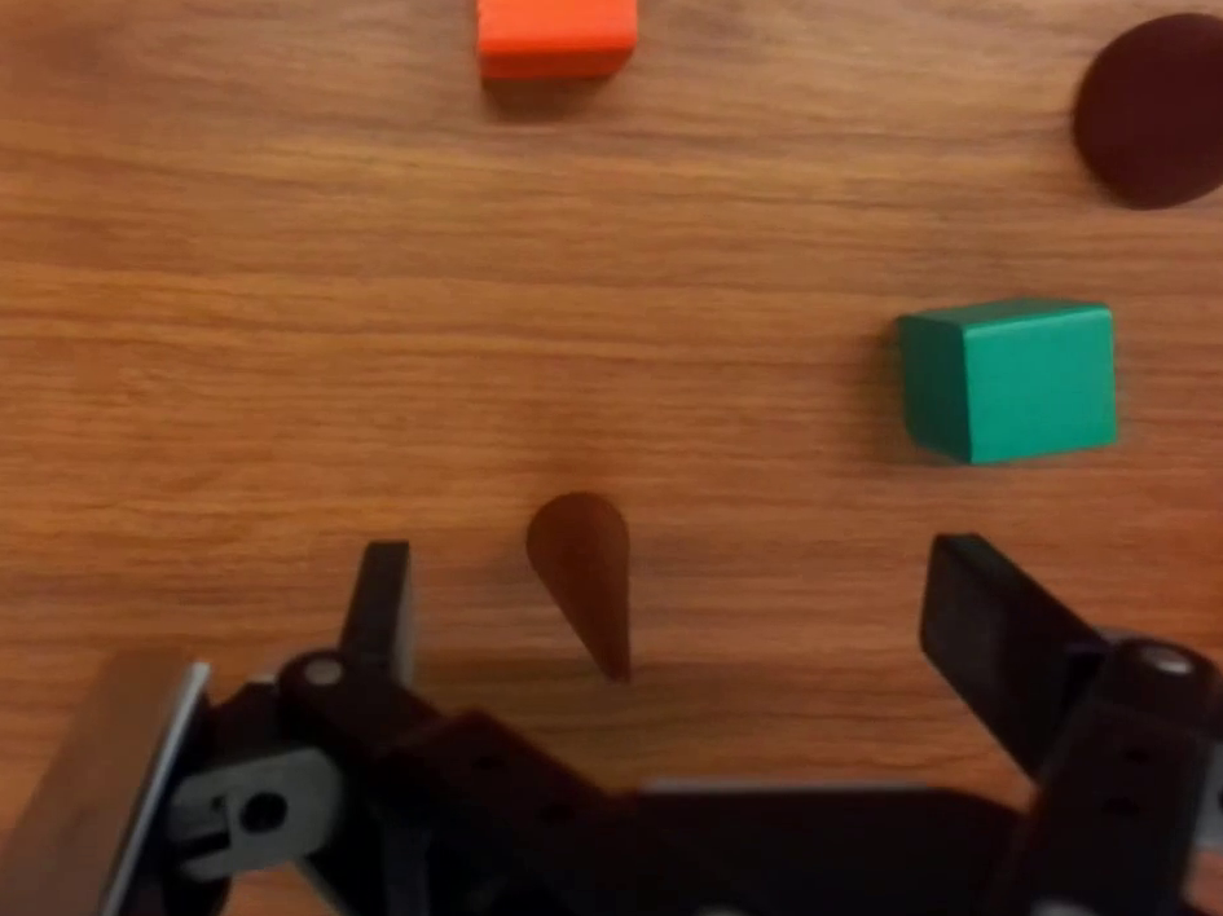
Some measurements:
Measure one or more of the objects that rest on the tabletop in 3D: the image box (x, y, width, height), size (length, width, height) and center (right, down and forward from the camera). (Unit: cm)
green cube: [898, 299, 219, 164], [3.3, 3.1, 3.1], [8.1, -1.9, 21.4] cm
brown cone: [527, 493, 105, 188], [2.1, 1.6, 6.5], [-0.6, 2.1, 19.6] cm

